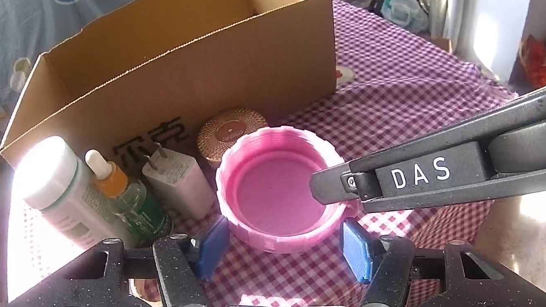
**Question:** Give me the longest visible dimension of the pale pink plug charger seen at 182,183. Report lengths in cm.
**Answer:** ~6.3 cm.

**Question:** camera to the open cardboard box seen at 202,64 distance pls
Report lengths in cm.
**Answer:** ~21.4 cm.

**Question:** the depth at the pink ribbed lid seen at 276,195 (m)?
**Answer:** ~0.163 m.

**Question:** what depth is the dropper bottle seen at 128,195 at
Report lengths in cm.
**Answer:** ~18.3 cm.

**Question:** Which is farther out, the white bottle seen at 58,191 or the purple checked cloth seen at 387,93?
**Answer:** The purple checked cloth.

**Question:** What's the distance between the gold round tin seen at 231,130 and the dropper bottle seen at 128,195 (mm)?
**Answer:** ~90 mm.

